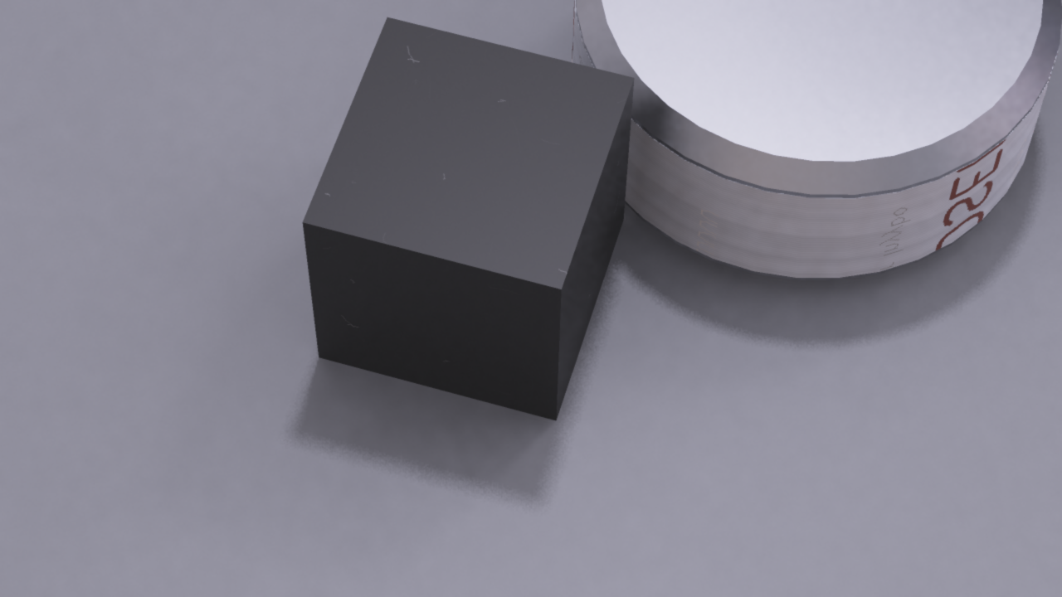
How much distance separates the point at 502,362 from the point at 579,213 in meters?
0.033

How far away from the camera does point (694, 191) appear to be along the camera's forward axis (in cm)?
43.7

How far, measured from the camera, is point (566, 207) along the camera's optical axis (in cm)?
41.1

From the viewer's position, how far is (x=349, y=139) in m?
0.418

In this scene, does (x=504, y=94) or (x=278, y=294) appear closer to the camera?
(x=504, y=94)

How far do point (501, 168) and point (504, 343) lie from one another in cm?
2.9

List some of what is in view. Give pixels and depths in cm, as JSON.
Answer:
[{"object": "cube", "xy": [469, 216], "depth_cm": 41.0}]

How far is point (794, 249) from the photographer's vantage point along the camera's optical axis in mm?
442

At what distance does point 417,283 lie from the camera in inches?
16.32

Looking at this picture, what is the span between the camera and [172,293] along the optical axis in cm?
45.2

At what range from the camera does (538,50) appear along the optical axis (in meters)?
0.481

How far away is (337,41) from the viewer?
481 mm

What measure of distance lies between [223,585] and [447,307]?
59 mm

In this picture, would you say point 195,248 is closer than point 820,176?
No

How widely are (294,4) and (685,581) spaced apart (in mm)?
138

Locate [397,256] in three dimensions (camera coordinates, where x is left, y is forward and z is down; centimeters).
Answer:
(2.1, 40.9, -0.7)

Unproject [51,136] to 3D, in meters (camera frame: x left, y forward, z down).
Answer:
(0.088, 0.470, -0.030)
